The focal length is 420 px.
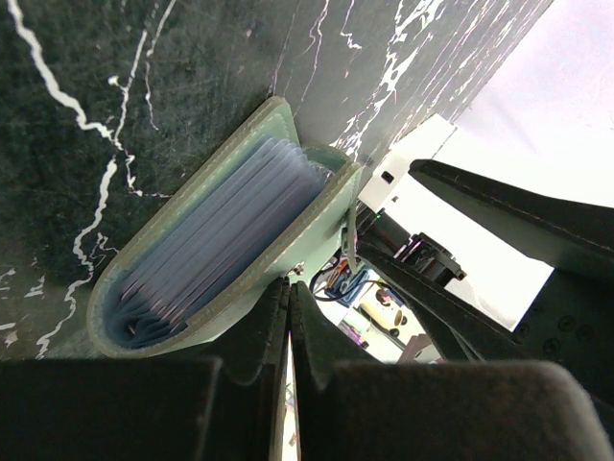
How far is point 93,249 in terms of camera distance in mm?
87

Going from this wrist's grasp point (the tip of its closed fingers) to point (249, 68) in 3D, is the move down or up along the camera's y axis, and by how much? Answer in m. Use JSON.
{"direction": "up", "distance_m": 0.053}

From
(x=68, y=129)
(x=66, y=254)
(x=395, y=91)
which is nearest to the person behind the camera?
(x=68, y=129)

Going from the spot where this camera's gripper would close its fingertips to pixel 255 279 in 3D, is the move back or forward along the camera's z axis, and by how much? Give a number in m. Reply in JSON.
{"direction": "back", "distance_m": 0.050}

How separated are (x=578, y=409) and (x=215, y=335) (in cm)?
8.6

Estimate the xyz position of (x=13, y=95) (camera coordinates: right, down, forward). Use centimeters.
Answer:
(-3.6, -1.6, 4.9)

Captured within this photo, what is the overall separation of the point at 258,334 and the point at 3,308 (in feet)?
0.164

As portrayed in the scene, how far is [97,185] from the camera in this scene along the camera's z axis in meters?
0.073

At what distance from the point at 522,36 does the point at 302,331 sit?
0.592 metres

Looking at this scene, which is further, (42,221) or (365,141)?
(365,141)

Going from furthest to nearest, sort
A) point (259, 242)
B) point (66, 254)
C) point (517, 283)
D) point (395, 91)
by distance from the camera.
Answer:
point (517, 283) → point (395, 91) → point (259, 242) → point (66, 254)

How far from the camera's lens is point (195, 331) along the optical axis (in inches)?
3.71

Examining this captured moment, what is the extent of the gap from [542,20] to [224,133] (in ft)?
2.085

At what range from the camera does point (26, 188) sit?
2.39 inches

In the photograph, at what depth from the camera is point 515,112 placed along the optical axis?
2.142 ft

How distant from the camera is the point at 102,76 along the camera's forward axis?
57mm

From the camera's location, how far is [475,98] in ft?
2.222

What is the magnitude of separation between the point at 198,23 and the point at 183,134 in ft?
0.081

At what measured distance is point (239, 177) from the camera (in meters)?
0.104

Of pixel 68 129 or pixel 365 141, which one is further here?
pixel 365 141

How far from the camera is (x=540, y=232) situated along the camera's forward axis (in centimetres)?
12.6

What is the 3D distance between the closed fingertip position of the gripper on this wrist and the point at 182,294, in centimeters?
5.4

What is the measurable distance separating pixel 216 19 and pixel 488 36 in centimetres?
31.7

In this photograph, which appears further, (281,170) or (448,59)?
(448,59)

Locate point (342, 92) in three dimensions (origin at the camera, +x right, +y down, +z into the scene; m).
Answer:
(0.012, -0.048, 0.145)

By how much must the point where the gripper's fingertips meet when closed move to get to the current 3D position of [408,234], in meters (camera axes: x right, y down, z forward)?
(0.144, -0.013, 0.419)

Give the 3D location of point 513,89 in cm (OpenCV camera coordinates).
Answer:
(31.3, -21.3, 63.6)
